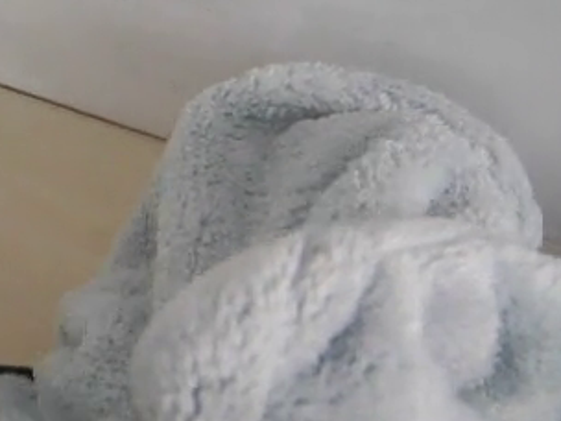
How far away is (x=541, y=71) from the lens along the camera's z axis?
22.2 centimetres

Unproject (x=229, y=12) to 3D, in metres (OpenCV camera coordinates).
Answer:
(-0.015, -0.057, 0.266)

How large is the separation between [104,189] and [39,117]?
0.059m

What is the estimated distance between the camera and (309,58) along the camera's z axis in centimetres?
26.8

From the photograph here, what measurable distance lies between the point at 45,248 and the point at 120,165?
47mm

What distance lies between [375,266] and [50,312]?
255 mm

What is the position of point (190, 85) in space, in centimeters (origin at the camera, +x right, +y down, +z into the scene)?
(-3.2, -4.4, 32.5)

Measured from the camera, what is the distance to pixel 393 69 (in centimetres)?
25.2

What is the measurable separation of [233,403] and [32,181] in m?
0.303

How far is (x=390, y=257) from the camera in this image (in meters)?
0.122

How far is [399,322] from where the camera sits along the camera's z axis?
0.401 feet

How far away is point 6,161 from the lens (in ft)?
1.316

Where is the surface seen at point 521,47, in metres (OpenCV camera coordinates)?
(0.055, -0.037, 0.218)

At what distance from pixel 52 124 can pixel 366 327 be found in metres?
0.311

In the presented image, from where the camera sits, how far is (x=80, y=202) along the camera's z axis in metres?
0.377

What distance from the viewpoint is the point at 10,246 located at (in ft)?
1.231

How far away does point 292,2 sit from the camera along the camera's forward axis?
246mm

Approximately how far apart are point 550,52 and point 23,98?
0.273 m
